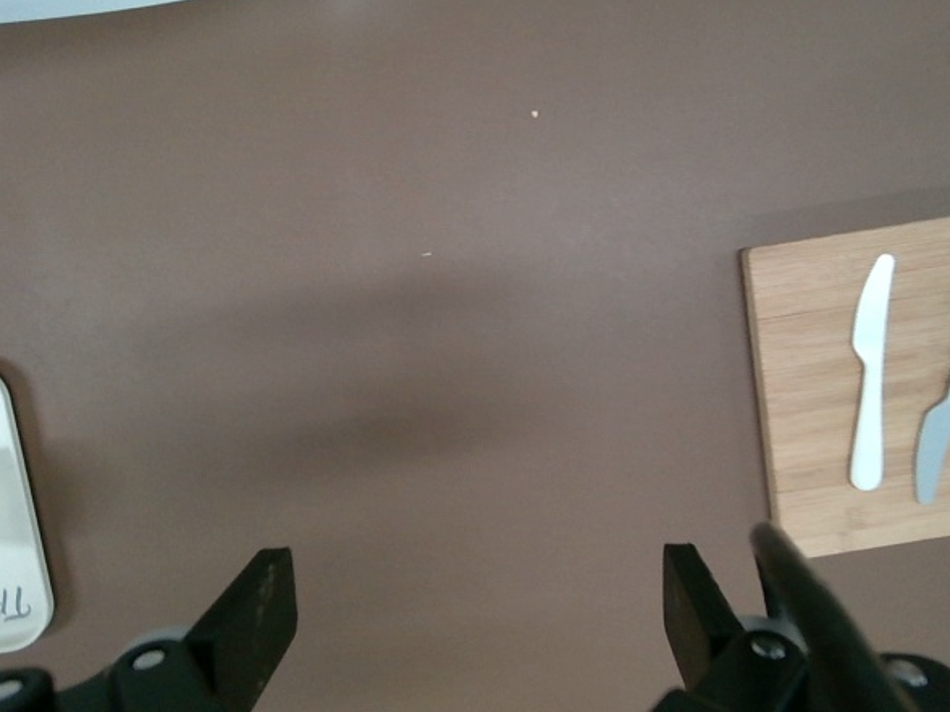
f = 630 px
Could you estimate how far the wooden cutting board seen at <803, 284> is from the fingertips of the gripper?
37.3 centimeters
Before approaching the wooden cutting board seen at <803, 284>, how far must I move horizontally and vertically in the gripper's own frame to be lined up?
right by 22.0 centimeters and up by 5.6 centimeters
